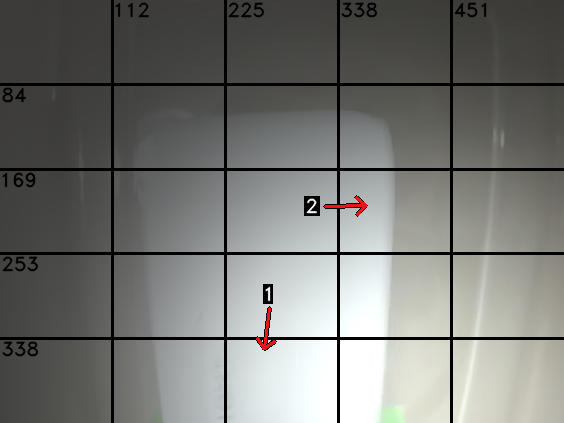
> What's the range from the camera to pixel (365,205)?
98 millimeters.
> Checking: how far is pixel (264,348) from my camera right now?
102 millimeters.
